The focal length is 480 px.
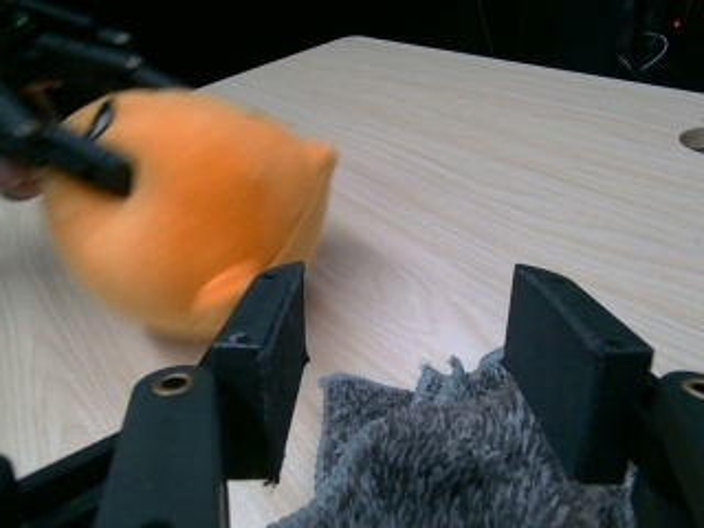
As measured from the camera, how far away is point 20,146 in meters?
0.206

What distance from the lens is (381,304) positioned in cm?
26.6

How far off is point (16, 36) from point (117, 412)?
195 mm

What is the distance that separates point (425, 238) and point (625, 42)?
163.5cm

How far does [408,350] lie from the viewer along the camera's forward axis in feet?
0.777

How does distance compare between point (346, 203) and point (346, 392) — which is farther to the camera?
point (346, 203)

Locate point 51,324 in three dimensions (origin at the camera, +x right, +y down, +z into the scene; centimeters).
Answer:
(-18.5, 3.7, 29.6)

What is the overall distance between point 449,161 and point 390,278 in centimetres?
14.6

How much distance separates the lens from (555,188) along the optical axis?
0.331 m

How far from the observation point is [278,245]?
0.220 metres

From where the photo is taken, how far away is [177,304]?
0.208 m

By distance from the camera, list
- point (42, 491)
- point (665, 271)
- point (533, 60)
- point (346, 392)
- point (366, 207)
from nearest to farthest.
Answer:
point (42, 491), point (346, 392), point (665, 271), point (366, 207), point (533, 60)

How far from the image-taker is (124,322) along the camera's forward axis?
0.287m

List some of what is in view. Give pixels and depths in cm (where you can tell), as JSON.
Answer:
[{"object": "cloth", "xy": [445, 463]}, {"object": "plush toy", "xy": [192, 207], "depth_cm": 20.0}]

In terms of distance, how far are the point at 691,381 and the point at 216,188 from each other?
179 millimetres

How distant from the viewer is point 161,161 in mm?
203

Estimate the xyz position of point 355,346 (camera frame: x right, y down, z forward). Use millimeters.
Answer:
(2, 42, 245)

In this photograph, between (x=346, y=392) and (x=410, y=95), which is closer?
(x=346, y=392)
